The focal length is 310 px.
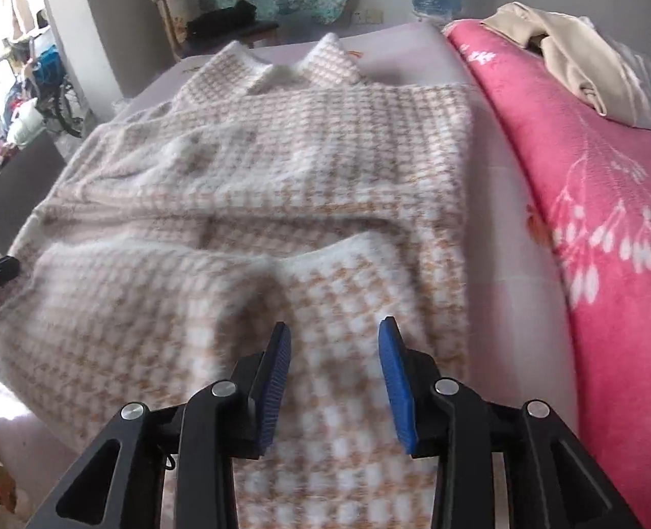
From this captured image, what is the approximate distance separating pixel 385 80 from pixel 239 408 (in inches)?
15.15

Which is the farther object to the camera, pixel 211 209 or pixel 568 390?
pixel 211 209

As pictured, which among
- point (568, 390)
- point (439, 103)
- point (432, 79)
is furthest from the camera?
point (432, 79)

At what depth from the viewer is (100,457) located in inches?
2.00

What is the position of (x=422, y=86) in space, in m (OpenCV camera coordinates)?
(0.091, -0.167, 0.251)

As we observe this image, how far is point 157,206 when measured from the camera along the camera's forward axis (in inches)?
8.12

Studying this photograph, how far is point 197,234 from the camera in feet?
0.65

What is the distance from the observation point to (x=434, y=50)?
37.1cm

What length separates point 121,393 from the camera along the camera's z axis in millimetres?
128

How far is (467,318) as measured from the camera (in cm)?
14.7

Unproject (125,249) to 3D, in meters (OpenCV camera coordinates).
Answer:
(-0.132, -0.009, 0.176)

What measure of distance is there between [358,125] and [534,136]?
173 mm

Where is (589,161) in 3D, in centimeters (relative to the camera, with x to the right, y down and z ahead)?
(22.8, -8.7, 18.8)

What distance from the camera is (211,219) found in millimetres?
199

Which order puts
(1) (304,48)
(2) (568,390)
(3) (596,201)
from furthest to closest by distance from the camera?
1. (1) (304,48)
2. (3) (596,201)
3. (2) (568,390)

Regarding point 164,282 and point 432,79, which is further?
point 432,79

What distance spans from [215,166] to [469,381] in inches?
8.95

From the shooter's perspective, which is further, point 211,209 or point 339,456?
point 211,209

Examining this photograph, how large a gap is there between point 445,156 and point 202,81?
342mm

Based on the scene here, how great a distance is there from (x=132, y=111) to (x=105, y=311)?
0.45 meters

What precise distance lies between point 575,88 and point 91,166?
0.59 meters

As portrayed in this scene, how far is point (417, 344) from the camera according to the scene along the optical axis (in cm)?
13.6

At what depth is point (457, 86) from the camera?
244 millimetres
